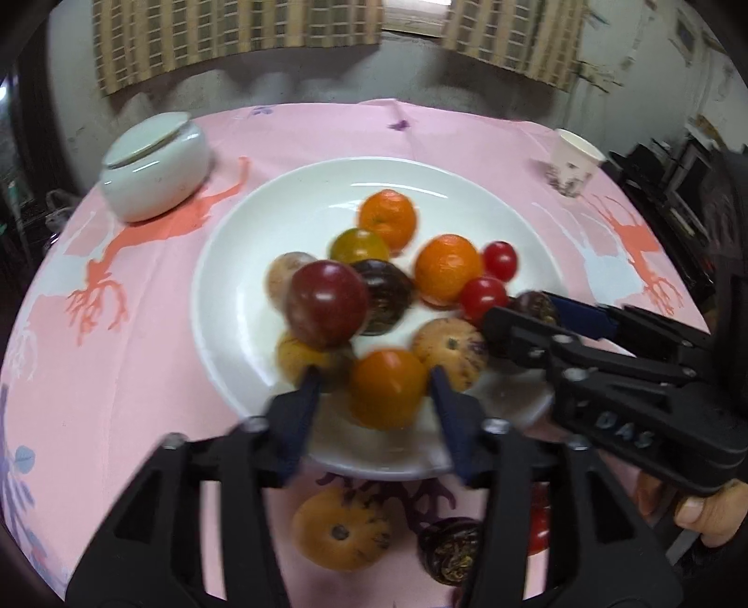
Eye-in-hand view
Q: In the camera's frame, with x right, y up, z forward, what is the (x, y, z) position of the paper cup in centimeters?
A: (24.4, 16.7, 25.5)
